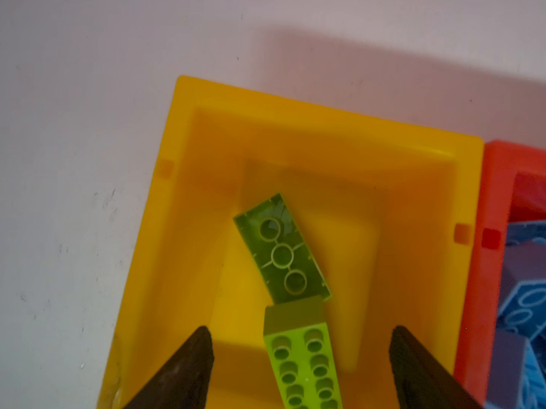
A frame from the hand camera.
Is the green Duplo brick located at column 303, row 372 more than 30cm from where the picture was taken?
no
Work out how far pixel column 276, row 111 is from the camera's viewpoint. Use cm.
I'd estimate 9.7cm.
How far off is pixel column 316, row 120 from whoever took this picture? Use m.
Approximately 0.095m.
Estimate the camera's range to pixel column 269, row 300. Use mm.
168mm or so.
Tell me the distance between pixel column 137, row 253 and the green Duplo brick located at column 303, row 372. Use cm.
I get 9.5cm.
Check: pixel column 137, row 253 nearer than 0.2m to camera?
yes
